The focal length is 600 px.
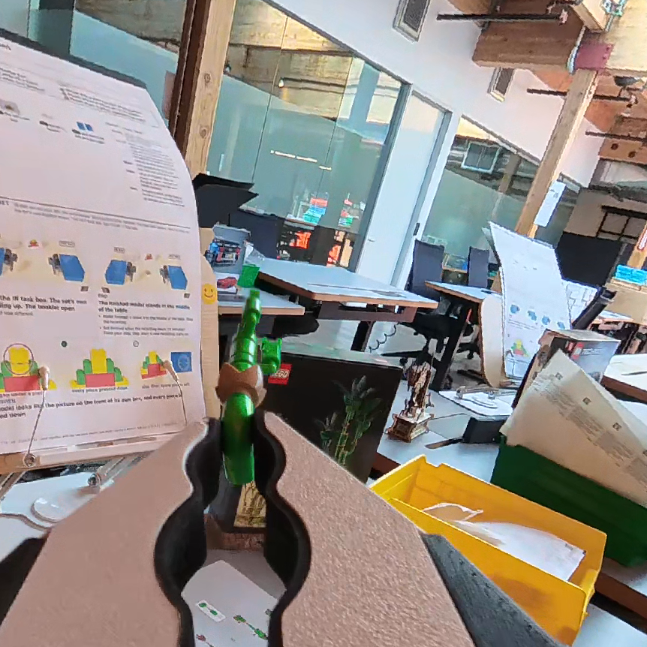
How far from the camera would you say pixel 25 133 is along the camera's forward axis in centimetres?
60.2

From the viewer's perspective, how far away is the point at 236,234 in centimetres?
262.4

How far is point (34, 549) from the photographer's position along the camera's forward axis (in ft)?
0.272

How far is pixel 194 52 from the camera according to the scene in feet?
11.141

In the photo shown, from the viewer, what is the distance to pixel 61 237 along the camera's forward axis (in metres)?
0.603

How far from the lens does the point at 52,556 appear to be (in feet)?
0.266

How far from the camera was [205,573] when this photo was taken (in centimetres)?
65.6
